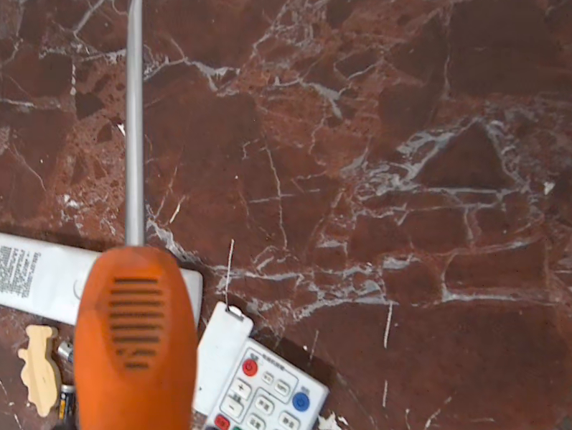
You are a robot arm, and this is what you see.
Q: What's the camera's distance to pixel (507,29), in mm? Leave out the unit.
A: 337
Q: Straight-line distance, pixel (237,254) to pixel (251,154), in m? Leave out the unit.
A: 0.065
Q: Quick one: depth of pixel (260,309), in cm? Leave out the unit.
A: 31.7
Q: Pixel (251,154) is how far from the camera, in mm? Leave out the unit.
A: 340
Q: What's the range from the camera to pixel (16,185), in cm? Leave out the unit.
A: 36.1
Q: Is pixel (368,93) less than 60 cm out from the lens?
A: yes
